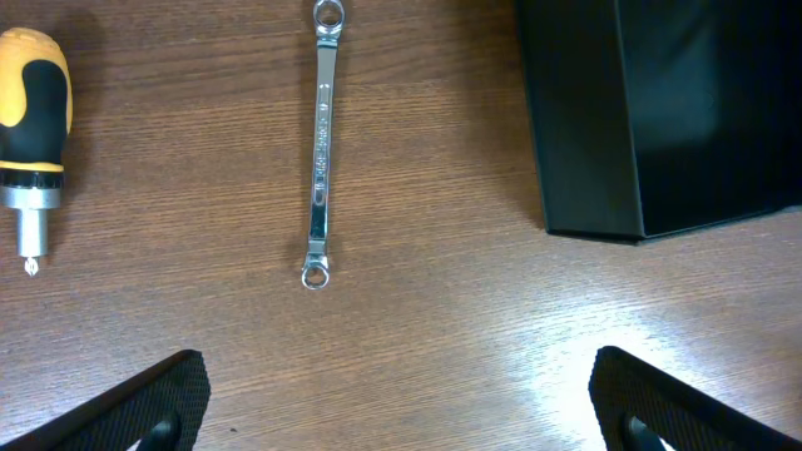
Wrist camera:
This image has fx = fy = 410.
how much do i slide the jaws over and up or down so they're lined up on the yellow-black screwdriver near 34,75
6.7 in left, 2.1 in up
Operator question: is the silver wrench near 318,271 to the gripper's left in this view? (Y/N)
Y
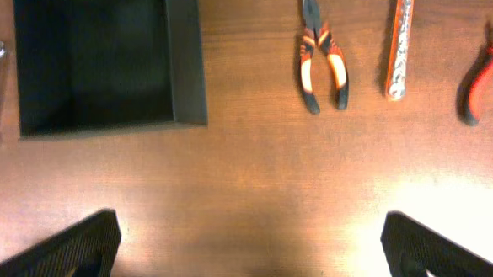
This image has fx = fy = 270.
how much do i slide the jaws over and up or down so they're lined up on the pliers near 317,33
3.1 in right, 1.4 in up
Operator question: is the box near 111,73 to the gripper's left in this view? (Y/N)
Y
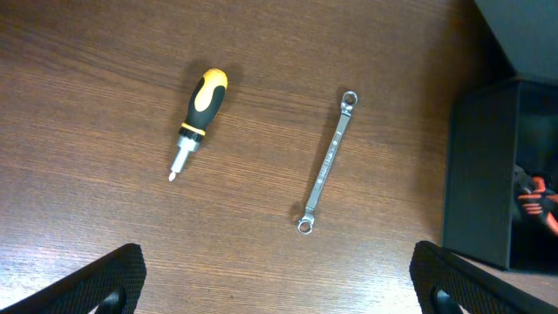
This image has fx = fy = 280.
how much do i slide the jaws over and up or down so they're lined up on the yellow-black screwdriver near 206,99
2.8 in left, 0.1 in up
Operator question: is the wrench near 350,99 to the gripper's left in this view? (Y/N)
N
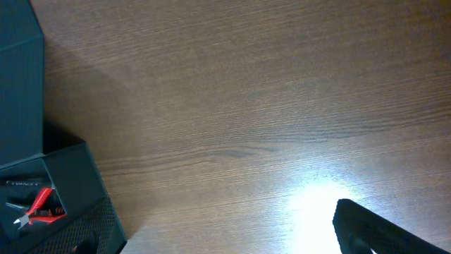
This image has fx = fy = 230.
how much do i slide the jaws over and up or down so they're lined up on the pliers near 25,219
12.1 in left, 8.1 in down
